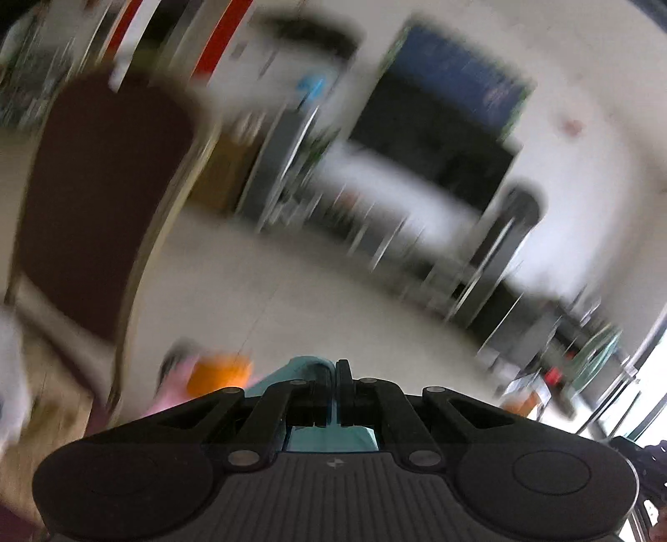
[request] As seen in the photo, which lies farther from the camera: point x=286, y=111 or point x=437, y=467?
[reply] Point x=286, y=111
[request] So how far away from us is point x=153, y=159 in this picture?
[reply] 0.30 m
[request] From the camera's point of view, is point x=166, y=251 more than 1 m away? Yes or no?
[reply] Yes
[request] How far away from the viewer does point x=553, y=377 sit?
[reply] 2.25 m
[request] Where along the depth axis is point x=254, y=186, counting from the camera?
[reply] 2.05 m
[request] What's the depth of point x=189, y=413 in this frame?
[reply] 0.08 m
